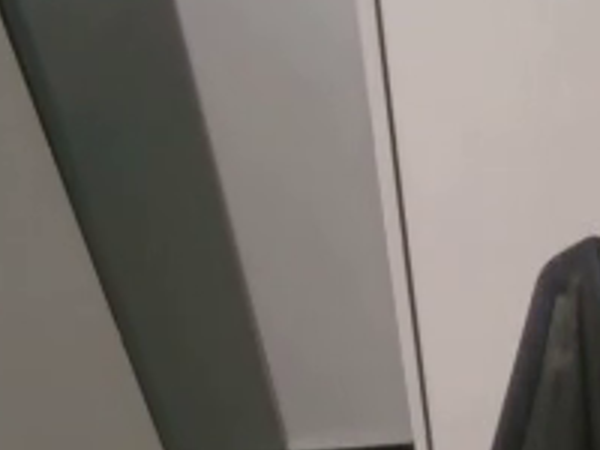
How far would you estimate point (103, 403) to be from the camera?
728mm

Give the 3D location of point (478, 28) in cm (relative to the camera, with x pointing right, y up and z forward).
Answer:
(10.0, 11.0, 54.7)

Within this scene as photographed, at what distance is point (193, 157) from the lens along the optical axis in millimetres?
862

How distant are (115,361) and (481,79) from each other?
322 millimetres

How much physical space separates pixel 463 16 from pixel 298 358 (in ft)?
1.900

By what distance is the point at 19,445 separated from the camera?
759 mm

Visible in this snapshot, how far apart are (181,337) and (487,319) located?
251mm

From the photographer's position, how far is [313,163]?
3.007 feet

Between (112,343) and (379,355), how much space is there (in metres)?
0.404

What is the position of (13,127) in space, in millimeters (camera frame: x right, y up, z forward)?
(-157, 53, 612)

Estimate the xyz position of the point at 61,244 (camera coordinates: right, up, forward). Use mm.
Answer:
(-143, -14, 655)

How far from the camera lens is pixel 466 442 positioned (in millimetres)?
715

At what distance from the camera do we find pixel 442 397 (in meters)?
0.698

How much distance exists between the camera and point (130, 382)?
716 mm

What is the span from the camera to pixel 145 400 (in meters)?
0.724

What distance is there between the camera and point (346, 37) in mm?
840

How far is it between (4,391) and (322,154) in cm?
34.0
